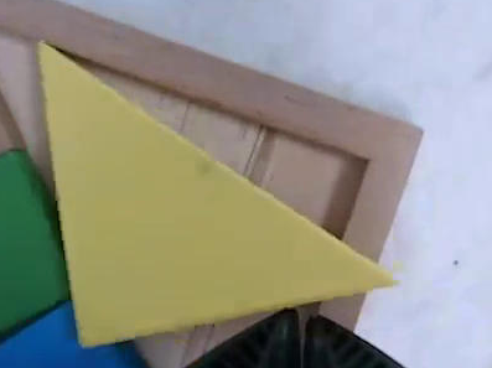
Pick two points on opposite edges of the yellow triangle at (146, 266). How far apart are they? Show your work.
True size: about 5.0 cm
Opposite edges: (95, 344), (217, 162)
Size in pixels = sqrt((217 - 95)^2 + (344 - 162)^2) = 219 px
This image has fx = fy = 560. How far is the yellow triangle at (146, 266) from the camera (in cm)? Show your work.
Distance from the camera = focal length * true size / size in pixels = 560 * 5.0 / 219 = 12.8 cm
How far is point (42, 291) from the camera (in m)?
0.13
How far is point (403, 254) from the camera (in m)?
0.13
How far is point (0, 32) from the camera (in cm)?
13.0
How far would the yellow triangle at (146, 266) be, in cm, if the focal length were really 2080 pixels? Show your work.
Distance from the camera = focal length * true size / size in pixels = 2080 * 5.0 / 219 = 47.5 cm
